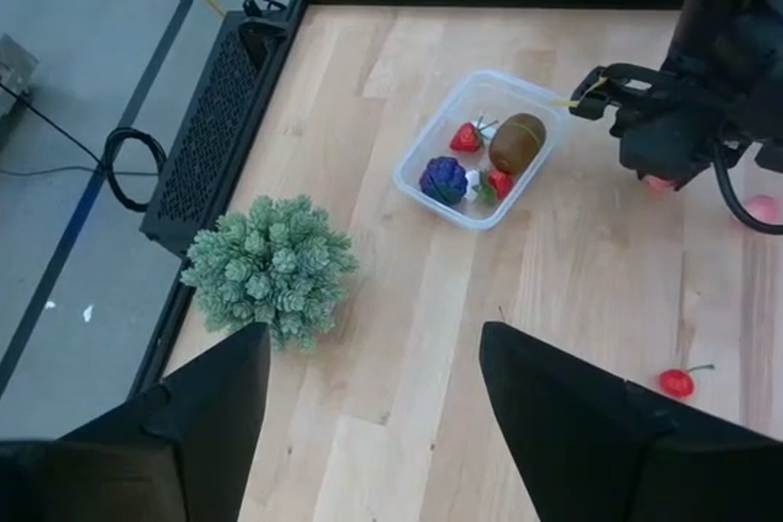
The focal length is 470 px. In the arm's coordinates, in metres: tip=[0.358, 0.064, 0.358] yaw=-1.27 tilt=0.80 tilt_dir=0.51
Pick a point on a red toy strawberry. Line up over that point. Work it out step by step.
Red toy strawberry: at (674, 379)
Spot straight below the gripper: (431, 446)
Gap right in the picture ≈ 0.208 m
Gap up in the picture ≈ 0.047 m
Picture right, in the arm's axes = (cos(yaw), sin(yaw)) = (cos(-1.27), sin(-1.27)) = (0.296, -0.955)
Picture up, in the arm's axes = (-sin(yaw), cos(yaw)) = (0.955, 0.296)
Move = gap right * picture right + gap up * picture up = 0.208 * (0.296, -0.955) + 0.047 * (0.955, 0.296) = (0.106, -0.185) m
New position = tip + move = (0.358, 0.064) + (0.106, -0.185) = (0.464, -0.121) m
Length of the move = sqrt(0.106^2 + (-0.185)^2) = 0.213 m
Lined up before the move (within 0.02 m)? 0.213 >= 0.02, so no
